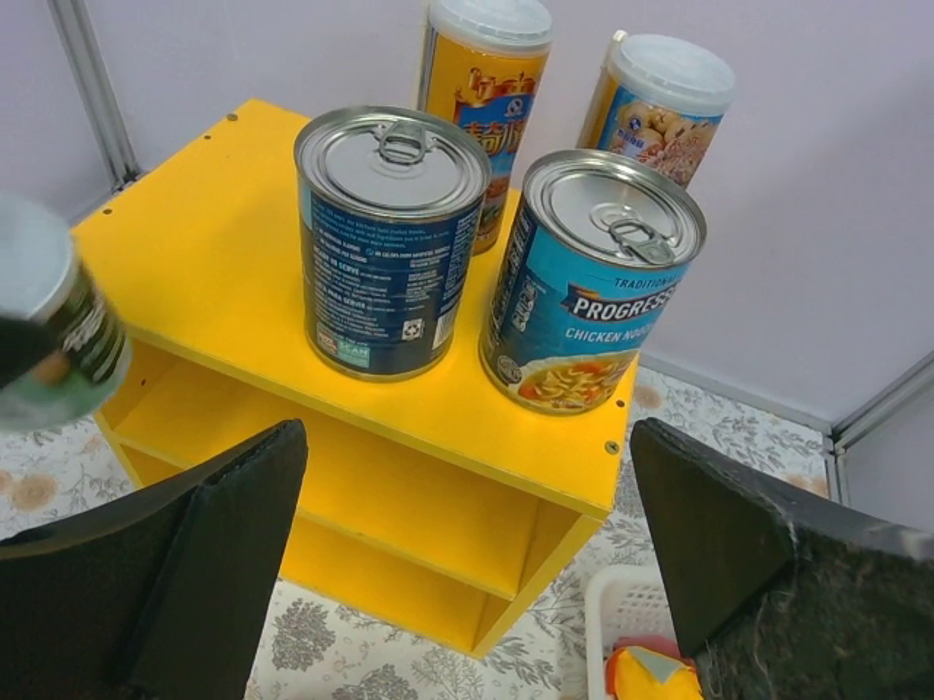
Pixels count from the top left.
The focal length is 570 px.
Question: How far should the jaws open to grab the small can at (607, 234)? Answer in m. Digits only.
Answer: 0.077

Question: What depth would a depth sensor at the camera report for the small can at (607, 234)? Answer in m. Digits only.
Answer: 0.251

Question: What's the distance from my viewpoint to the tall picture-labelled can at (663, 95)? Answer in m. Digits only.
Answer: 0.275

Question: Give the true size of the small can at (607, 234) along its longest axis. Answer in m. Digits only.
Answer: 0.135

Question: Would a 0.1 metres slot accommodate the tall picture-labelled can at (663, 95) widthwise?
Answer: yes

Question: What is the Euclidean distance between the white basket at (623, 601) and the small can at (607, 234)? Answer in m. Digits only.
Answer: 0.417

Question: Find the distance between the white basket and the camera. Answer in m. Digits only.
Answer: 0.541

